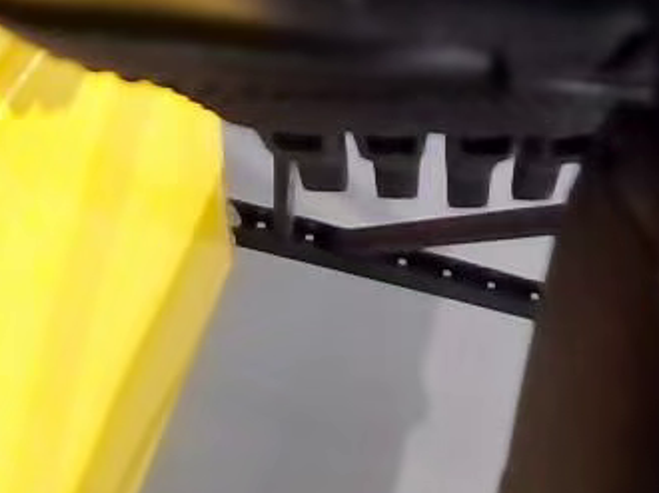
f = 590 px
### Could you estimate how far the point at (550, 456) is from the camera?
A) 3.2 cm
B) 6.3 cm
B

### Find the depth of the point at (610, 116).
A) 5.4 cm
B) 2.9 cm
A

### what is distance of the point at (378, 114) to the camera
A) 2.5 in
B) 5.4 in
A

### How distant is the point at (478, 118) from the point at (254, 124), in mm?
27 mm

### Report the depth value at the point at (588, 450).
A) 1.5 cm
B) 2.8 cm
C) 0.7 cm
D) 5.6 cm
D

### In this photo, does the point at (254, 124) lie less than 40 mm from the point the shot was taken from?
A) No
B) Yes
A

